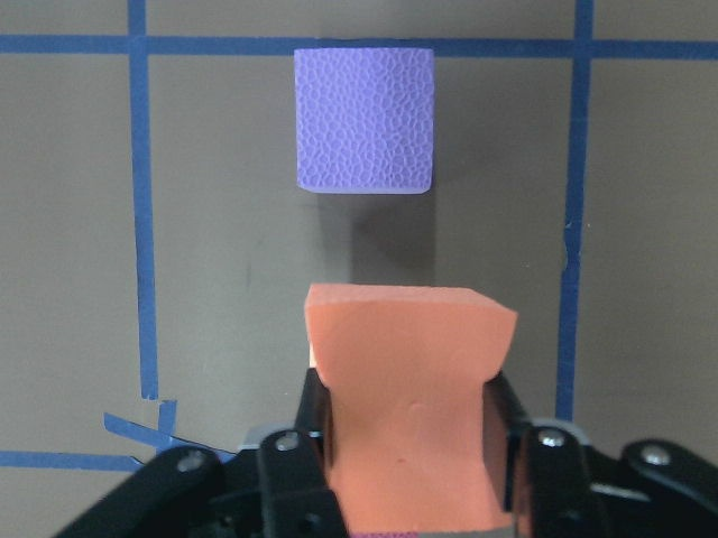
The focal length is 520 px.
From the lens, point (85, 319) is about 11 in away.
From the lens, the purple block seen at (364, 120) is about 9 in away.
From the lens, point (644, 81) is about 11 in away.
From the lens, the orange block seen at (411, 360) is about 6 in away.
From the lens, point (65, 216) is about 11 in away.
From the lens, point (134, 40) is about 11 in away.
